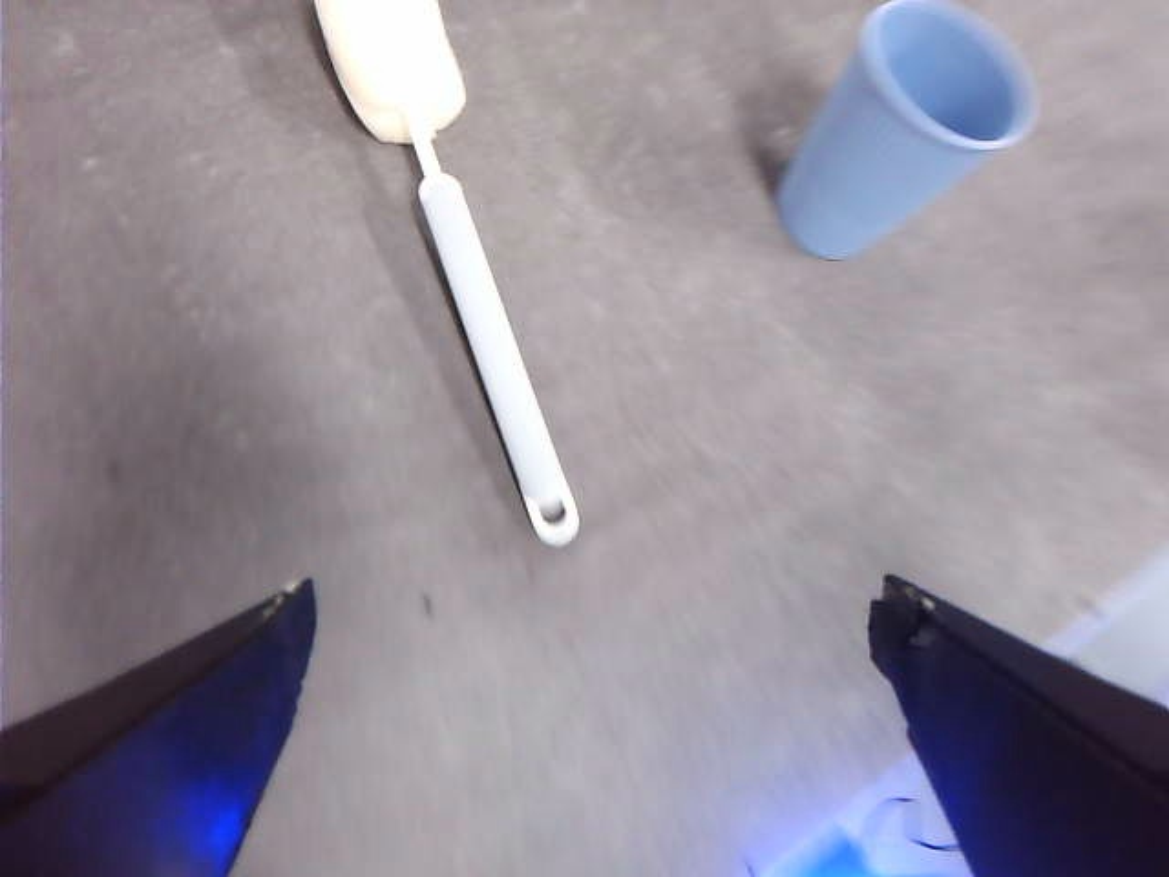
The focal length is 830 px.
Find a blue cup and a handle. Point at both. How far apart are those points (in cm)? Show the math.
Blue cup: at (936, 95), depth ≈ 38.7 cm
Handle: at (545, 492), depth ≈ 34.0 cm
Gap in the image plane ≈ 25.4 cm
Depth gap = 38.7 - 34.0 = 4.7 cm
Straight-line distance = √(gap in the image plane² + depth gap²) = √(25.4² + 4.7²) = 25.8 cm
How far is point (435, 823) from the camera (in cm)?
9.2
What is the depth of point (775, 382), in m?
0.402
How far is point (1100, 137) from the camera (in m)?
0.550
